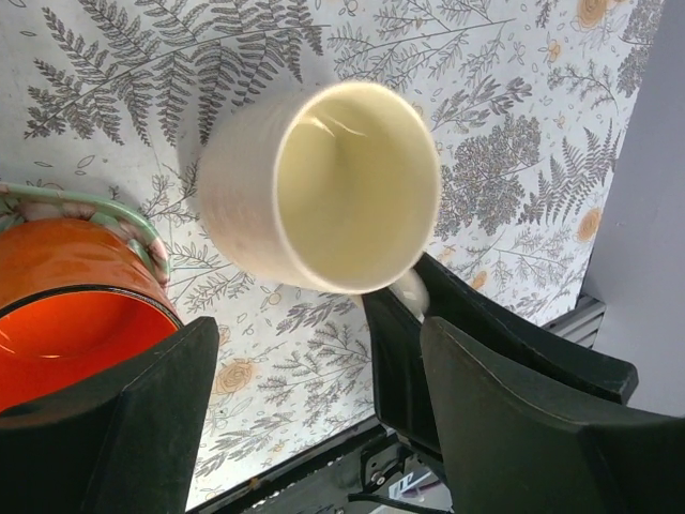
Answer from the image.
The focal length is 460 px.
Query: What's the depth of the spot at (x=195, y=133) in this frame?
Result: 9.5 inches
Query: Give me the direct distance from the spot at (x=541, y=470) to the spot at (x=496, y=365).
Result: 1.3 inches
Query: dist the spot at (x=437, y=175) to the spot at (x=211, y=247)?
Result: 5.5 inches
Query: What's the depth of the spot at (x=82, y=19) in this frame?
Result: 7.7 inches
Query: Tell me how far into the scene the spot at (x=496, y=365) sits, measured from the camera.
Result: 3.9 inches
